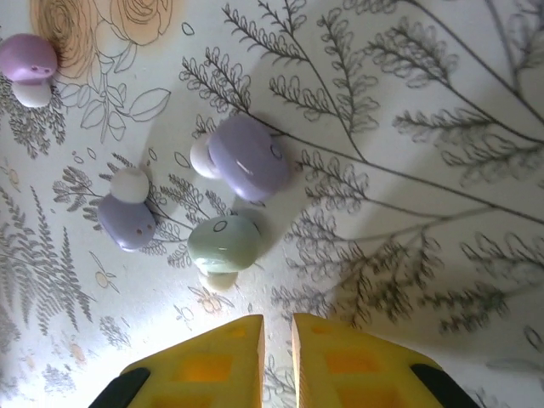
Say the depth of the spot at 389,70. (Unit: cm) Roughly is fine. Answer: 7 centimetres
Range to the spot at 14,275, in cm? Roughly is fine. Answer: 20 centimetres
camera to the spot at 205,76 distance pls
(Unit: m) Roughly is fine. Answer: 0.09 metres
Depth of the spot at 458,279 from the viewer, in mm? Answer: 71 millimetres
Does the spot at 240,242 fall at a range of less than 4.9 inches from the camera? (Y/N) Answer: Y
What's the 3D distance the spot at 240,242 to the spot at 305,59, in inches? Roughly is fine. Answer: 2 inches
